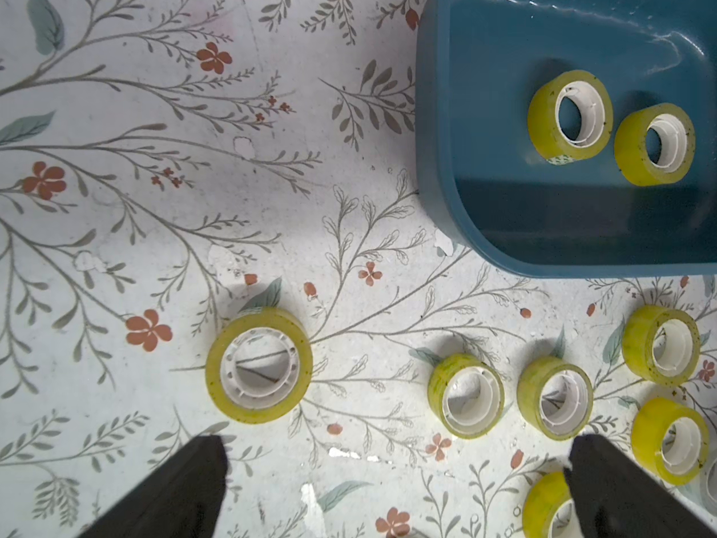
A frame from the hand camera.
> For a 34 millimeters opening, is the tape at pixel (577, 85) narrow enough?
Nope.
> Does the roll at pixel (664, 119) stretch wider than 100 millimeters?
Nope.
